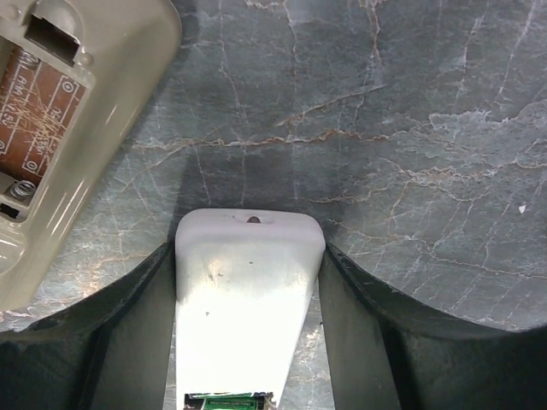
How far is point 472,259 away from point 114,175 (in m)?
0.151

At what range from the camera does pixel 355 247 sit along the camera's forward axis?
155 mm

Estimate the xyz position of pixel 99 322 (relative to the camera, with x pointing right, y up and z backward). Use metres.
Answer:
(-0.035, -0.024, -0.072)

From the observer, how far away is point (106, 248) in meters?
0.146

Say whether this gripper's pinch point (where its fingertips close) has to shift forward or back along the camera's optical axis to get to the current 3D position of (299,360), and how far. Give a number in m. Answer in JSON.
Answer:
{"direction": "forward", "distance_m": 0.048}

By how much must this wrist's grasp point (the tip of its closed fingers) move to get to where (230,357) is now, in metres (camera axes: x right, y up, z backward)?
(-0.009, -0.048, -0.012)

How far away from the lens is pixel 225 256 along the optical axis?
12.7cm

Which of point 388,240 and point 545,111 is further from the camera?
point 388,240

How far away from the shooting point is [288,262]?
0.131m

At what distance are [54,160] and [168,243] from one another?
0.172ft

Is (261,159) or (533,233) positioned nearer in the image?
(261,159)

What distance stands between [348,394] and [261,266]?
0.049 meters

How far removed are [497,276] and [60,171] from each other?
18.2 centimetres

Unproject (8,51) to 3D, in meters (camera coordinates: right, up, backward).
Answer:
(-0.069, 0.040, -0.091)

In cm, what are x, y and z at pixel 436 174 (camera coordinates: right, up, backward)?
(6.0, 1.1, -13.9)

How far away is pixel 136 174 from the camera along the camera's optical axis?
0.422ft

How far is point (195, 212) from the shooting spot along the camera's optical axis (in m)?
0.133

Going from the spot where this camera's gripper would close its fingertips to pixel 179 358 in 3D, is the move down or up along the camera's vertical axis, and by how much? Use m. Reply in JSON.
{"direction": "down", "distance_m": 0.048}

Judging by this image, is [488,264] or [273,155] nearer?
[273,155]

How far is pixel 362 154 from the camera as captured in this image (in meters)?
0.131

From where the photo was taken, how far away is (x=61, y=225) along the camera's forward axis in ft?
0.383

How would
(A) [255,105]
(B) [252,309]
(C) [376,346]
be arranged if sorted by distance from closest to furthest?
1. (C) [376,346]
2. (A) [255,105]
3. (B) [252,309]

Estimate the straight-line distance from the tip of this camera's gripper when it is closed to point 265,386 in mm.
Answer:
76

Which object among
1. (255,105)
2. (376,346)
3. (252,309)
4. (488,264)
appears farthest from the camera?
(488,264)

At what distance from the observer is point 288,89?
117 millimetres

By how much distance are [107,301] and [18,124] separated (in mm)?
62

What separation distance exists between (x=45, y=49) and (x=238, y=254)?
0.265 ft
